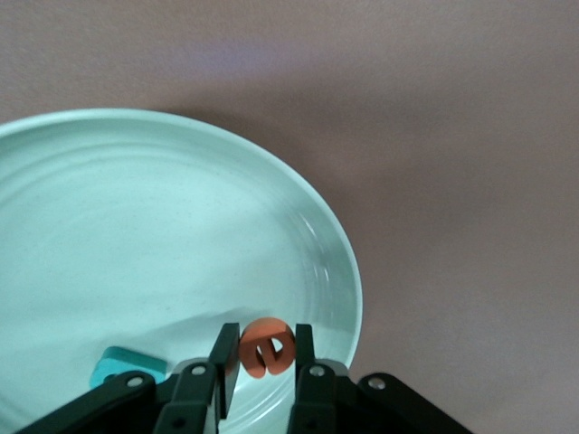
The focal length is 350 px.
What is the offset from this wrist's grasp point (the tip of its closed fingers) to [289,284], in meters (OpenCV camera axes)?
(0.009, -0.027, 0.012)

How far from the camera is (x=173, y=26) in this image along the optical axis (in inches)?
5.32

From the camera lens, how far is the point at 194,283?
16.7 centimetres

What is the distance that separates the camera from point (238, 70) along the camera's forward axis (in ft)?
0.477

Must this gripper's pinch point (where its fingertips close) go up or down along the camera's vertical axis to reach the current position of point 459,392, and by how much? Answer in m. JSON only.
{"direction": "down", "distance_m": 0.063}

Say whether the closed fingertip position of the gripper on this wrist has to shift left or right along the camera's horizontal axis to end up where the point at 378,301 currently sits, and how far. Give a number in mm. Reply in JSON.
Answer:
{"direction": "right", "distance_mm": 61}

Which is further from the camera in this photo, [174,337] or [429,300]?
[429,300]

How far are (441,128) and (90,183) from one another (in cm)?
16.3

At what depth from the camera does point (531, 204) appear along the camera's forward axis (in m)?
0.204

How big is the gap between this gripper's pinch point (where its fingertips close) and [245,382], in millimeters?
44

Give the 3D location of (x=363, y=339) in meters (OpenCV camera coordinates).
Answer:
(0.043, 0.072, 0.209)

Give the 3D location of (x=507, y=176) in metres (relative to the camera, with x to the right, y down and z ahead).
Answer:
(0.120, -0.023, 0.194)

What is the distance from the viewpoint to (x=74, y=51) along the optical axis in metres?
0.130

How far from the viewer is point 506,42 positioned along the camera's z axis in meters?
0.168

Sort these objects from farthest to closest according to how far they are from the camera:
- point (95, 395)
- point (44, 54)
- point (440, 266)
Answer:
point (440, 266) → point (44, 54) → point (95, 395)

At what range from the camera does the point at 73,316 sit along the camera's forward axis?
0.159m

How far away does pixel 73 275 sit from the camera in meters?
0.153

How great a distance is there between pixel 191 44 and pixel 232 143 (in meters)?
0.045

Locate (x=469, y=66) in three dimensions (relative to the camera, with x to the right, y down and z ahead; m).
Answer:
(0.086, -0.073, 0.167)

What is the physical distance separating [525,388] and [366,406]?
22.9cm

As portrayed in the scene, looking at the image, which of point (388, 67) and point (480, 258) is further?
point (480, 258)

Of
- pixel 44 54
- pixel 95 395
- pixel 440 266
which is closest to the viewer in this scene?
pixel 95 395

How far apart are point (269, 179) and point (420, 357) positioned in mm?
162

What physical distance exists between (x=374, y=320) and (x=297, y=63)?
146 millimetres

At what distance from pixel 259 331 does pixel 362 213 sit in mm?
79

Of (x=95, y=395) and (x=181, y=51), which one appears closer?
(x=95, y=395)

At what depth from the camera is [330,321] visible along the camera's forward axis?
0.585 feet
